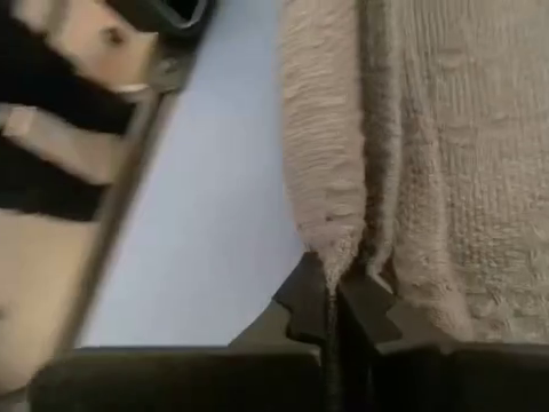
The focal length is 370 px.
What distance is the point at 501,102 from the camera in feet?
0.338

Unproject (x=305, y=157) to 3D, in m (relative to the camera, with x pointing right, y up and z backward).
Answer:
(0.009, 0.014, -0.105)

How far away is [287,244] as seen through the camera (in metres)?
0.114

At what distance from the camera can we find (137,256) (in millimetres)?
133

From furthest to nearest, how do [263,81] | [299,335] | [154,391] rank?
[263,81]
[299,335]
[154,391]

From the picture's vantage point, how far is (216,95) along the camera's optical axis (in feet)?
0.437

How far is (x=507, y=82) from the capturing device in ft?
0.340

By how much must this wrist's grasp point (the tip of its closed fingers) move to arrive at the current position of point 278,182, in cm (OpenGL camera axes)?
(-1.2, 2.6, -1.0)

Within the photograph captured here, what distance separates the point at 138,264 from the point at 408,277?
90 mm

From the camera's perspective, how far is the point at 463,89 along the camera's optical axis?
107 millimetres

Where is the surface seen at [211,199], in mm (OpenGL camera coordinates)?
(-21, 2, -126)

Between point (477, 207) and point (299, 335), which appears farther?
point (477, 207)

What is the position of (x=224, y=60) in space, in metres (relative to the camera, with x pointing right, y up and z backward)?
(-0.018, 0.053, -0.135)

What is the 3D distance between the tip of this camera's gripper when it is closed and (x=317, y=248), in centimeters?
1.0

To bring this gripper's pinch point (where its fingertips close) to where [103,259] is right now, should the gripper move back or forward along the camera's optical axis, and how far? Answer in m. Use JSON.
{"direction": "forward", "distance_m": 0.030}

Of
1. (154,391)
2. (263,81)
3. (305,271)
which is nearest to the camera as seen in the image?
(154,391)

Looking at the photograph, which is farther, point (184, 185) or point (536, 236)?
point (184, 185)

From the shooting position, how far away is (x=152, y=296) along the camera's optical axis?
127 mm

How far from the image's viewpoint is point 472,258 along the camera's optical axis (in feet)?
0.321

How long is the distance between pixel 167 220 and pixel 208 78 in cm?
5.4

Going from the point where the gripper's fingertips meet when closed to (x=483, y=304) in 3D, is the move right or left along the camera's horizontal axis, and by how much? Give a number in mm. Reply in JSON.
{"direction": "right", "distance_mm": 42}

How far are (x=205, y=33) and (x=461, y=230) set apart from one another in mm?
113

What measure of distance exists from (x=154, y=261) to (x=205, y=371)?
0.102 m

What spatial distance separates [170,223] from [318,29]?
79 millimetres

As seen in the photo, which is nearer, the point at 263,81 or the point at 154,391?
the point at 154,391

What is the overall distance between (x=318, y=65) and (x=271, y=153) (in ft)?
0.102

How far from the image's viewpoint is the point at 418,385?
4.4 centimetres
